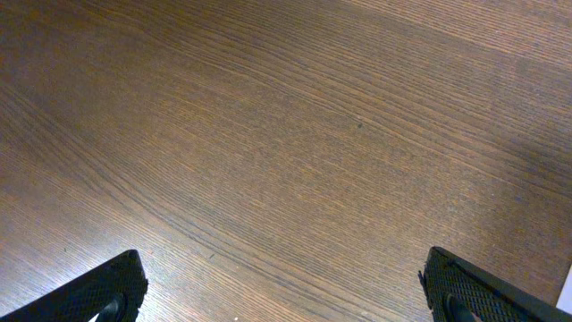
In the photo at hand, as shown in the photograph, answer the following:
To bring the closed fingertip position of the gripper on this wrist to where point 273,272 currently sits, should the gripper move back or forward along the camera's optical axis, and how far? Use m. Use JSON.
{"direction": "forward", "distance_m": 0.164}

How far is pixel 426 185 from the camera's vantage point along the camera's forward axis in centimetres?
24.6

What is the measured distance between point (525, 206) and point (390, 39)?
0.593ft

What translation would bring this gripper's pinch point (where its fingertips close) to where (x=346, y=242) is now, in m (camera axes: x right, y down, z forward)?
(0.053, 0.037, 0.157)

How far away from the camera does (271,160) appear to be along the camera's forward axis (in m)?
0.273

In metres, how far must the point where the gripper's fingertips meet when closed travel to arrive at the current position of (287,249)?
0.171

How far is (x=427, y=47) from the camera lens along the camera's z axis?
0.260 m

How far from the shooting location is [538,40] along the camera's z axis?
24.5cm

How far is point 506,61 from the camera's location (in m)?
0.247

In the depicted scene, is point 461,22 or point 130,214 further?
point 130,214

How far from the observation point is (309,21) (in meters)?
0.283

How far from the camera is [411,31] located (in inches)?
10.41

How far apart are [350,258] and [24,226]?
34.6 centimetres

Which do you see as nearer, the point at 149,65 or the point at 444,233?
the point at 444,233

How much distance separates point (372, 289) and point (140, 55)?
0.328 meters

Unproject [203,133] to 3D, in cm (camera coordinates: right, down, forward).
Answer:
(-8.3, -2.8, 28.8)

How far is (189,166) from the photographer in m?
0.286

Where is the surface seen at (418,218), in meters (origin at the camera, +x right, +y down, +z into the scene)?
(0.111, 0.048, 0.244)

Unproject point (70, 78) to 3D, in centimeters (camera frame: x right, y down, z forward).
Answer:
(-24.6, -9.4, 32.6)

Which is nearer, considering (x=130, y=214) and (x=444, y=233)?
(x=444, y=233)

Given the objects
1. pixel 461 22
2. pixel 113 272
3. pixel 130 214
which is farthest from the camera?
pixel 130 214

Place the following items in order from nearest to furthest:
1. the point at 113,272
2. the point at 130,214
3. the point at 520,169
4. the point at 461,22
1. the point at 113,272
2. the point at 520,169
3. the point at 461,22
4. the point at 130,214

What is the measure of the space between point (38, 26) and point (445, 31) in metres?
0.449

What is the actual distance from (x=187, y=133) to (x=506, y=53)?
0.300 metres

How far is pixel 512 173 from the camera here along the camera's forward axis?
23.6 centimetres

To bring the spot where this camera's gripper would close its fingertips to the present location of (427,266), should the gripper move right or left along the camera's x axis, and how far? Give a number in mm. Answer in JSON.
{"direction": "right", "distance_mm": 48}
